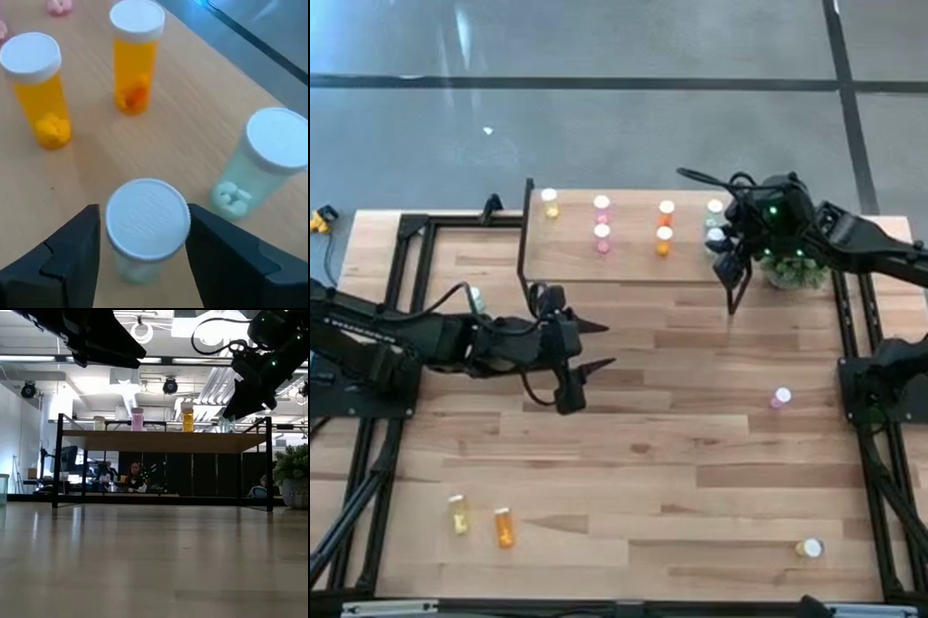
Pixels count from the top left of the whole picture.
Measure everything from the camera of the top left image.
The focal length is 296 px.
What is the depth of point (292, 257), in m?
0.068
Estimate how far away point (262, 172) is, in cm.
10.6
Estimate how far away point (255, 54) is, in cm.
164.3
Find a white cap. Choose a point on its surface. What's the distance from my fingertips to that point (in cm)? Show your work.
Where the fingertips would meet: pixel (147, 215), depth ≈ 10.9 cm
White cap: pixel (147, 216), depth ≈ 9.0 cm
Ahead = object depth − fingertip depth = 9.0 − 10.9 = -1.9 cm
Right of the fingertips ≈ -0.2 cm
Down from the fingertips ≈ -0.3 cm
Straight-line distance = √(ahead² + right² + down²) = √((-1.9)² + (-0.2)² + (-0.3)²) = 1.9 cm
